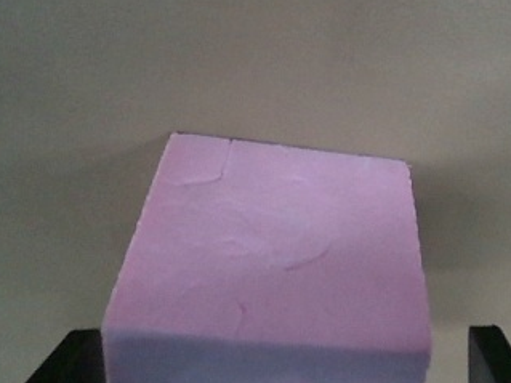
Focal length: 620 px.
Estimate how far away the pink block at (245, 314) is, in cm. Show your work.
Real size ≈ 6.1 cm
Endpoints: (110, 303), (429, 330)
Size in pixels = √((429 - 110)² + (330 - 303)²) = 320 px
Distance = focal length × real size / size in pixels = 620 × 6.1 / 320 = 11.8 cm
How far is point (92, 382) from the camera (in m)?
0.140
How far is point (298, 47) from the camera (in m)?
0.147
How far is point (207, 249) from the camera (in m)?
0.129
